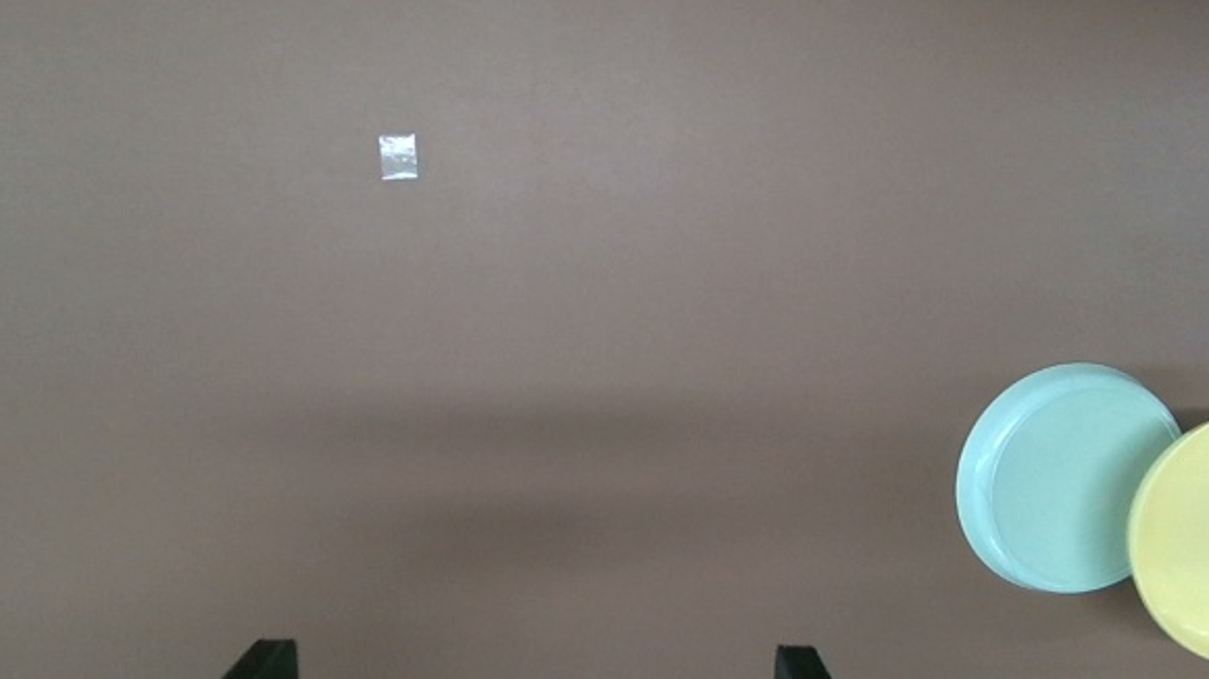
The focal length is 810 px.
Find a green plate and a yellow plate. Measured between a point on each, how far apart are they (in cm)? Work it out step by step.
Green plate: pixel (1053, 480), depth: about 58.7 cm
Yellow plate: pixel (1199, 536), depth: about 55.5 cm
Difference in the image plane: about 9.1 cm
Depth difference = 58.7 - 55.5 = 3.2 cm
Distance = sqrt(difference in the image plane^2 + depth difference^2) = sqrt(9.1^2 + 3.2^2) = 9.6 cm
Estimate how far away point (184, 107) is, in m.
0.535
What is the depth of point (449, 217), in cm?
55.5
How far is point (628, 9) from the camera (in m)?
0.545
